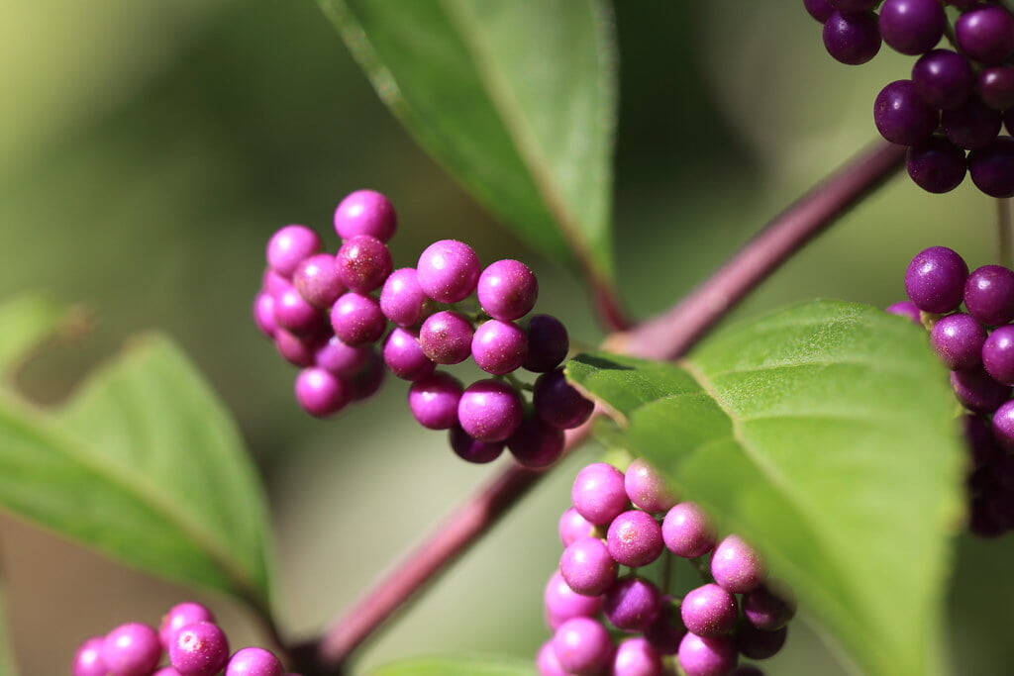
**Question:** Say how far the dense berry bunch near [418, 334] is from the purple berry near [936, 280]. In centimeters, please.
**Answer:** I'd say 2.8 centimeters.

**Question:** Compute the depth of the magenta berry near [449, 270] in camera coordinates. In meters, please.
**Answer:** 0.082 meters or so.

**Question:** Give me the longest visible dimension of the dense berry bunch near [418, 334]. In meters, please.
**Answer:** Around 0.020 meters long.

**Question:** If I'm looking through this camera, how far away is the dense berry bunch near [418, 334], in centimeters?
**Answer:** Roughly 8.6 centimeters.

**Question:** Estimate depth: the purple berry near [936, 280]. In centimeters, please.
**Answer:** Its depth is about 8.3 centimeters.

